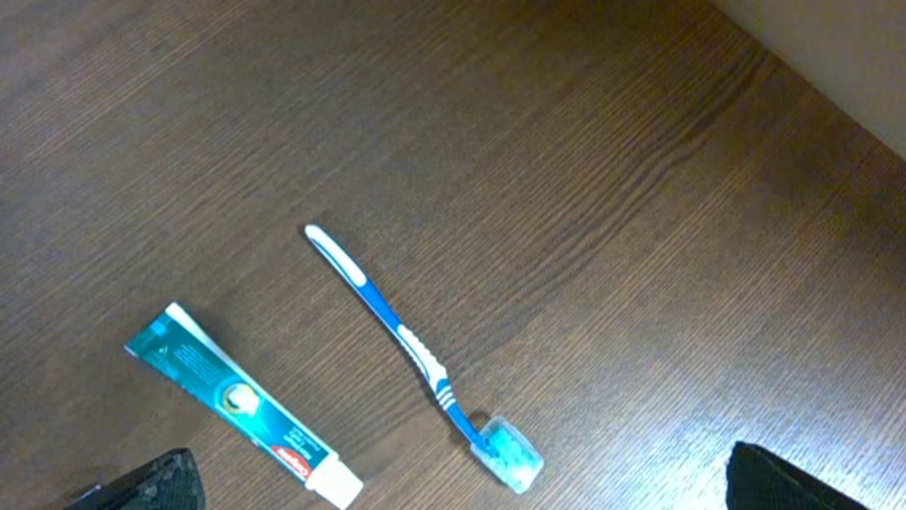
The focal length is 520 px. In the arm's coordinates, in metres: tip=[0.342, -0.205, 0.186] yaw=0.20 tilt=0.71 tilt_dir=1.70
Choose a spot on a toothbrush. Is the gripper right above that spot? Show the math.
Toothbrush: pixel (414, 352)
Where the gripper would land: (429, 449)
Offset right in the image ~ -0.009 m
Offset up in the image ~ 0.052 m
Image right, in the arm's axes = (cos(yaw), sin(yaw)) = (cos(0.20), sin(0.20)) = (0.980, 0.199)
Image up, in the arm's axes = (-sin(yaw), cos(yaw)) = (-0.199, 0.980)
Move = offset right * image right + offset up * image up = -0.009 * (0.980, 0.199) + 0.052 * (-0.199, 0.980) = (-0.019, 0.049) m
Target = tip + move = (0.342, -0.205) + (-0.019, 0.049) = (0.323, -0.156) m
Length of the move = sqrt((-0.019)**2 + 0.049**2) = 0.053 m
Lined up (within 0.02 m)? 0.053 >= 0.02, so no
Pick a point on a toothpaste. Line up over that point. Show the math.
Toothpaste: pixel (242, 406)
Where the gripper would land: (429, 449)
Offset right in the image ~ -0.097 m
Offset up in the image ~ 0.021 m
Image right, in the arm's axes = (cos(yaw), sin(yaw)) = (cos(0.20), sin(0.20)) = (0.980, 0.199)
Image up, in the arm's axes = (-sin(yaw), cos(yaw)) = (-0.199, 0.980)
Move = offset right * image right + offset up * image up = -0.097 * (0.980, 0.199) + 0.021 * (-0.199, 0.980) = (-0.099, 0.001) m
Target = tip + move = (0.342, -0.205) + (-0.099, 0.001) = (0.243, -0.204) m
Length of the move = sqrt((-0.099)**2 + 0.001**2) = 0.099 m
Lined up before moving (within 0.02 m)? 0.099 >= 0.02, so no
